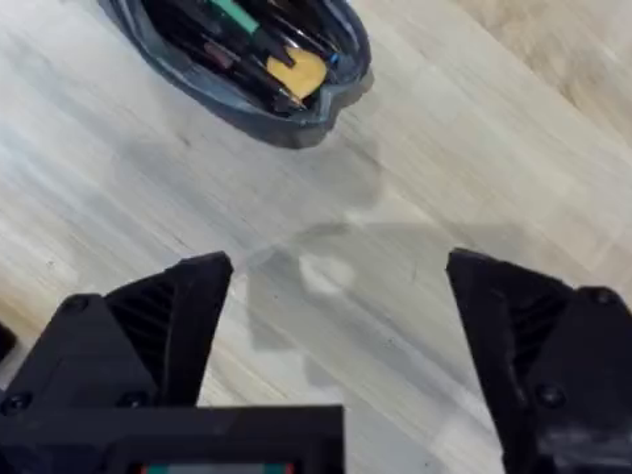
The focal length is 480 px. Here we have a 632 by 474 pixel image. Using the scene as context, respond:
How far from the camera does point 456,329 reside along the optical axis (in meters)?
0.376

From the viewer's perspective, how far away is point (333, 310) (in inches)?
14.79

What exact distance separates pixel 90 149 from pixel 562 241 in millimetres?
371

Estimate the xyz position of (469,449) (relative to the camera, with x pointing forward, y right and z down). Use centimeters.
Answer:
(38.1, 12.2, 17.0)

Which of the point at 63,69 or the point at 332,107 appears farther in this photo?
the point at 63,69

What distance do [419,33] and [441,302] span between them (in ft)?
0.682

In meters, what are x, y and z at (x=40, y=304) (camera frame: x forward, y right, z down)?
(0.378, -0.210, 0.052)

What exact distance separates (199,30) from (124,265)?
18.1 centimetres

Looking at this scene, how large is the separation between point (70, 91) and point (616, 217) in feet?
1.414

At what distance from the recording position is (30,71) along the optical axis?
36.7 centimetres

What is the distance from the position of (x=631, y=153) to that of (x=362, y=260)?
0.743 ft

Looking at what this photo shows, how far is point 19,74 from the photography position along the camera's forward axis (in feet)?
1.204

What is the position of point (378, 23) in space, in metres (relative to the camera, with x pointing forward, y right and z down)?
(0.362, 0.048, -0.163)

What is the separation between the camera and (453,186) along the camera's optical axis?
36.9 cm

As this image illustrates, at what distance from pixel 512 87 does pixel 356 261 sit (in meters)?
0.181

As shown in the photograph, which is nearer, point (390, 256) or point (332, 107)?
point (332, 107)

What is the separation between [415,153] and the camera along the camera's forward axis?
1.206 ft

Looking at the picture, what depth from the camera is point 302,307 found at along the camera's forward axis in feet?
1.233

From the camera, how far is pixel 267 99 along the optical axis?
32.9cm

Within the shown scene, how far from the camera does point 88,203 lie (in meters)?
0.372

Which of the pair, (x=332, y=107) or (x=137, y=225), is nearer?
(x=332, y=107)
